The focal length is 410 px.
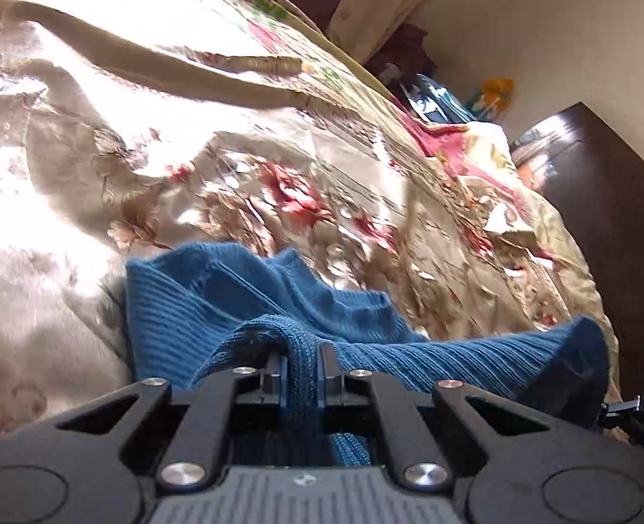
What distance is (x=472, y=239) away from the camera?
0.885 metres

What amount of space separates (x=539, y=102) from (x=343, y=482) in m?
1.964

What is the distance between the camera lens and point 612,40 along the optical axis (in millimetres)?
1294

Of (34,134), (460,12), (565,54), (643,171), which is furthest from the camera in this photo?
(460,12)

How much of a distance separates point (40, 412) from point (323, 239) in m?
0.327

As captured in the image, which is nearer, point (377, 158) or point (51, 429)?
point (51, 429)

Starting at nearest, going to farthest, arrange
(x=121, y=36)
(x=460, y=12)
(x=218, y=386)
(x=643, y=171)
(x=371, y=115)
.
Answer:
1. (x=218, y=386)
2. (x=121, y=36)
3. (x=371, y=115)
4. (x=643, y=171)
5. (x=460, y=12)

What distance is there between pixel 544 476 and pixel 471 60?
2.264 metres

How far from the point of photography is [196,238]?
306 mm

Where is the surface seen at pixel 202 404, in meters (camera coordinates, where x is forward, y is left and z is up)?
(0.085, 0.026, -0.031)

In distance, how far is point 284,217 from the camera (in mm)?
410

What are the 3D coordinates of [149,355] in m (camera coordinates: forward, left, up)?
(0.204, 0.091, -0.050)

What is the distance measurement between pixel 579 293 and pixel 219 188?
0.855 metres

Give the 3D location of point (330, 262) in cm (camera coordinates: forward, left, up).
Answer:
(41.8, -0.8, 0.0)

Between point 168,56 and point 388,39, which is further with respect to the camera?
point 388,39

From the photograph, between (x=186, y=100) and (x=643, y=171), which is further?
(x=643, y=171)

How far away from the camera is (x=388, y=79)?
1.874 m

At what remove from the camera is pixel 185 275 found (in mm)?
264

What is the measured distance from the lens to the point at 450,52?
1.987 metres

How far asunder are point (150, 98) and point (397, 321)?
0.331m

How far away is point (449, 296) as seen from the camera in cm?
54.0

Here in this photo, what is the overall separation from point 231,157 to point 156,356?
25.3 centimetres

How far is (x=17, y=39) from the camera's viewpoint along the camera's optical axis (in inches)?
9.50
